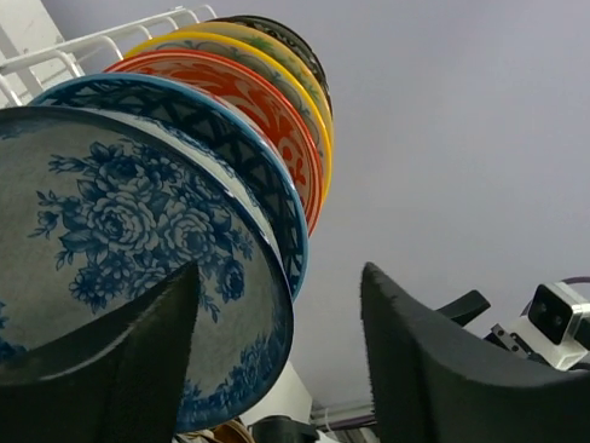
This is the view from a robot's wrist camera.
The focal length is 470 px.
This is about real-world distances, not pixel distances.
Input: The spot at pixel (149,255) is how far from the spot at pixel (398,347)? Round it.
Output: Straight line: 11 centimeters.
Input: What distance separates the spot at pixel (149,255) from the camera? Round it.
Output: About 17 centimeters from the camera.
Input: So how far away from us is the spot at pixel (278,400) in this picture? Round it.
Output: Its depth is about 80 centimeters.
